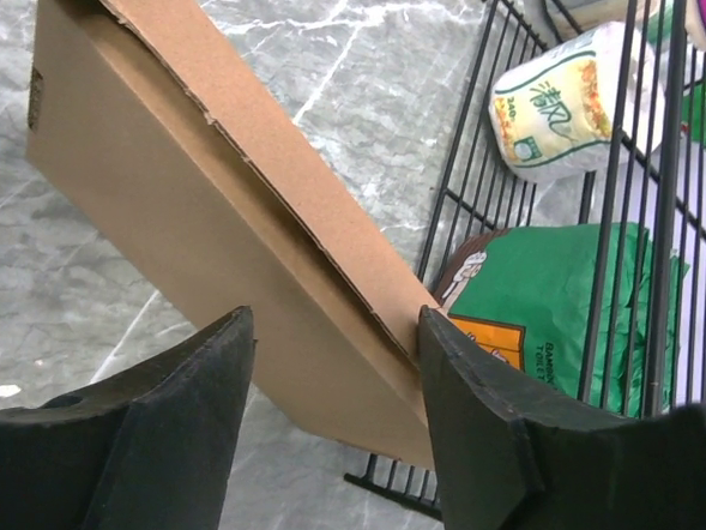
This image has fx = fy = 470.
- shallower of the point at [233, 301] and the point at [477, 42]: the point at [233, 301]
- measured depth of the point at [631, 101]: 0.282 m
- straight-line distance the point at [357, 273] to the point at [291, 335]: 0.049 m
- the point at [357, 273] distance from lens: 0.138 m
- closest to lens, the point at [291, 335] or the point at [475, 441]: the point at [475, 441]
